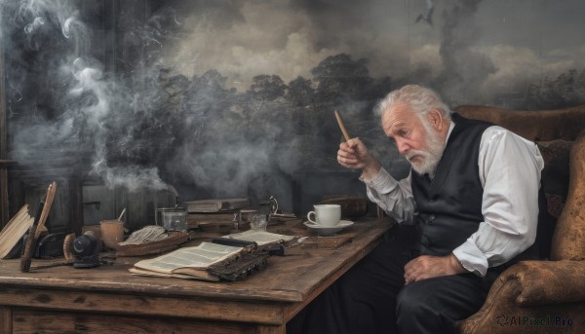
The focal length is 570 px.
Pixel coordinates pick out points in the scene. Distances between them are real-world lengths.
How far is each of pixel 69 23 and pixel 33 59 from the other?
55cm

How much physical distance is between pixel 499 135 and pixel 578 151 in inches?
17.6

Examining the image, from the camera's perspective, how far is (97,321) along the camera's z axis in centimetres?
204

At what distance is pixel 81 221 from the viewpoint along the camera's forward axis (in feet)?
15.4

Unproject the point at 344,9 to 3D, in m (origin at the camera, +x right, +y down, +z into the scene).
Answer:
(0.43, -1.30, 4.66)

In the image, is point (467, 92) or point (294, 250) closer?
point (294, 250)

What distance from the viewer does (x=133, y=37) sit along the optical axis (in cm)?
527

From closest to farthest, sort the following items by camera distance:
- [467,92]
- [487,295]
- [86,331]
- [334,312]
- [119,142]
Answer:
[86,331] < [487,295] < [334,312] < [467,92] < [119,142]

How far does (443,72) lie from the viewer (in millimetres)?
4309

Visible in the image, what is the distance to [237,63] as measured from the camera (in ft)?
16.5

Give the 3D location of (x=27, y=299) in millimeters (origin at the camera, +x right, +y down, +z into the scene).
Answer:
(-967, 484, 2076)

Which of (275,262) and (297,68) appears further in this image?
(297,68)

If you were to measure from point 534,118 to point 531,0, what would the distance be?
3.79 ft

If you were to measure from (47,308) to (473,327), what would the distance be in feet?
5.34

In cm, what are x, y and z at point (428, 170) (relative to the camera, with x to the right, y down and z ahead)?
(73, 2, 304)

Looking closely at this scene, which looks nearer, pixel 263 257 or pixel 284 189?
pixel 263 257

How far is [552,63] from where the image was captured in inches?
157

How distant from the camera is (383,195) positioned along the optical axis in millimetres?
3447

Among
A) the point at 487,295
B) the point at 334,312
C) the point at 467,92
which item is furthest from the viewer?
the point at 467,92

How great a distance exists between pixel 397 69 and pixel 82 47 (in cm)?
260

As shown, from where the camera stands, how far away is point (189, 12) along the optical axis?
5227mm

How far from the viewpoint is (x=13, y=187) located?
160 inches

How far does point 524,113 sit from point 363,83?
1.46 meters
